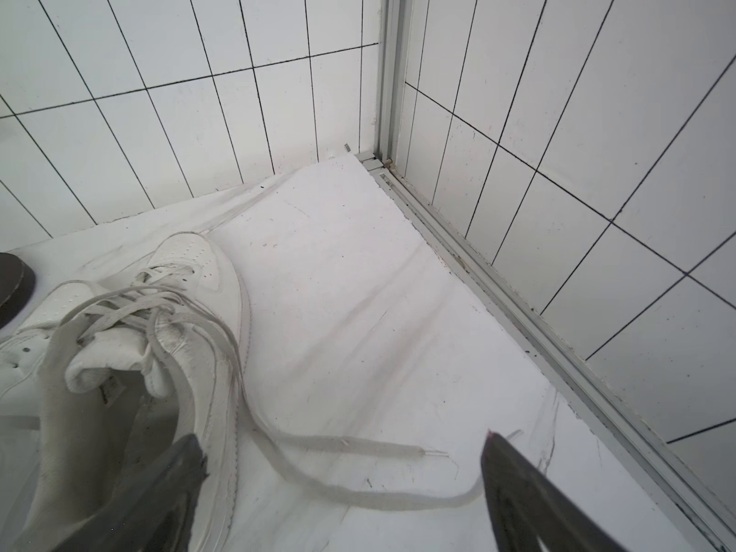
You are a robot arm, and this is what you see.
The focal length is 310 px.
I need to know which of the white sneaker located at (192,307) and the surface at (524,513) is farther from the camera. the white sneaker located at (192,307)
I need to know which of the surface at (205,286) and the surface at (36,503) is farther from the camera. the surface at (205,286)
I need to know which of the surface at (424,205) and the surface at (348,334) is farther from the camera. the surface at (424,205)
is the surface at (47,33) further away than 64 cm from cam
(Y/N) N
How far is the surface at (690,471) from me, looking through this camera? approximately 28 cm
